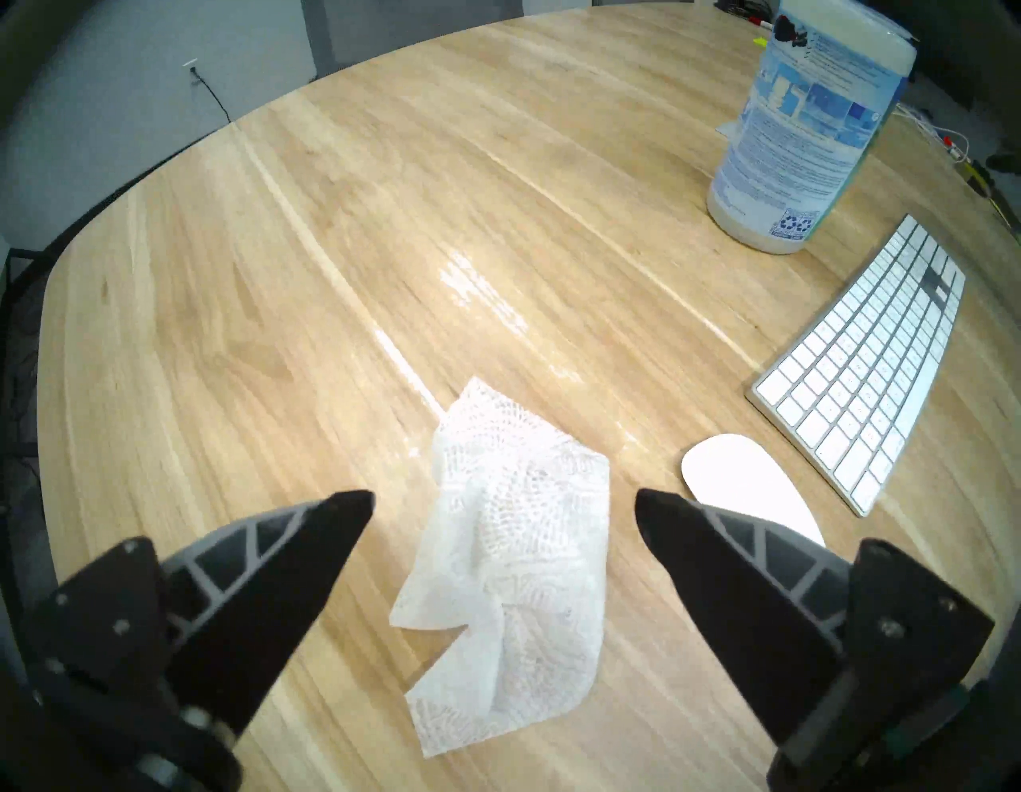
1. Does a push to the right in the image carry the white wipe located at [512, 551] toward or away from the white oval mouse?
toward
2. After an up-down flip of the picture, where would the white wipe sit relative to the white oval mouse: right or left?
left
